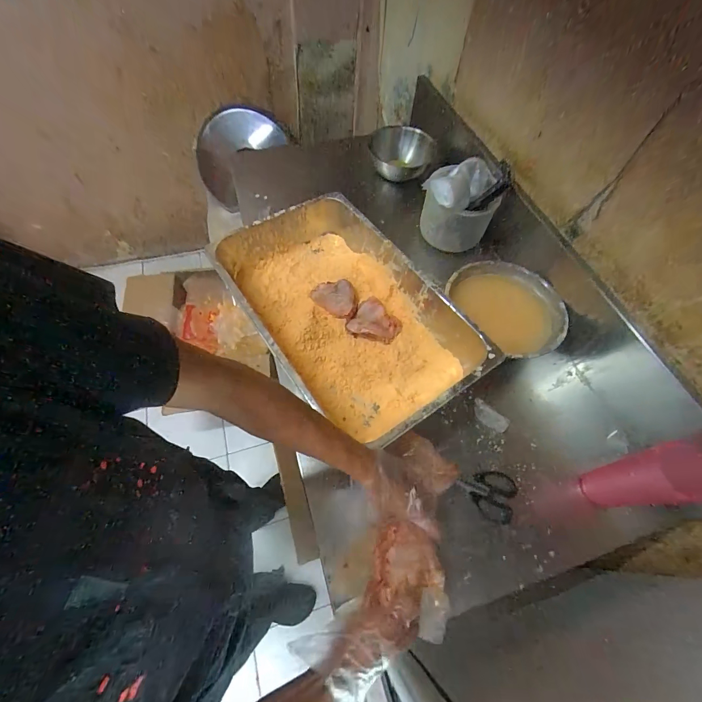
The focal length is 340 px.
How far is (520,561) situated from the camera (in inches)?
20.63

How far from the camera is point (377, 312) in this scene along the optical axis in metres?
0.694

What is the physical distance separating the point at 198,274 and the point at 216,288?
0.296 feet

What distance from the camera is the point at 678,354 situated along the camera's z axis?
0.527 metres

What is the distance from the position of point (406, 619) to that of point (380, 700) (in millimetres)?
1050

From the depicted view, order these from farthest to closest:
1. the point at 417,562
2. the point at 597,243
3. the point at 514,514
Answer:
the point at 597,243
the point at 514,514
the point at 417,562

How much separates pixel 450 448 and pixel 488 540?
0.148 metres

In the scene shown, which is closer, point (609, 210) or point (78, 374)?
point (78, 374)

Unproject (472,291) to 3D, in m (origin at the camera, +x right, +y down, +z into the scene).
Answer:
(0.264, -0.130, 0.739)

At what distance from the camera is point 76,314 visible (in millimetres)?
237

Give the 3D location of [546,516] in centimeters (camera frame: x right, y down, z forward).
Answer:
(32.1, 27.3, 55.9)

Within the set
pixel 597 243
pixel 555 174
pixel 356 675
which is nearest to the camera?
pixel 356 675

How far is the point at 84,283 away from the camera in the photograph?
230 millimetres

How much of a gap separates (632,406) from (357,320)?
616mm

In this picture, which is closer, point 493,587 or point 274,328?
point 493,587

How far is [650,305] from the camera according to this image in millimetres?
561

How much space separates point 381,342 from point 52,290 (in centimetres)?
53.5

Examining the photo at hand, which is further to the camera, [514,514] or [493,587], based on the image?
[514,514]

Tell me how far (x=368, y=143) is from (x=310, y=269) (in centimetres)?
58.8

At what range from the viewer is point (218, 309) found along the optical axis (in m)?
1.537

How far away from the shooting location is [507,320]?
2.311ft

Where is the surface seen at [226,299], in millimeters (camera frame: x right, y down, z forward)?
(-550, -227, 1502)

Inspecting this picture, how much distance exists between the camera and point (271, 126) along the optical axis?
5.562 ft
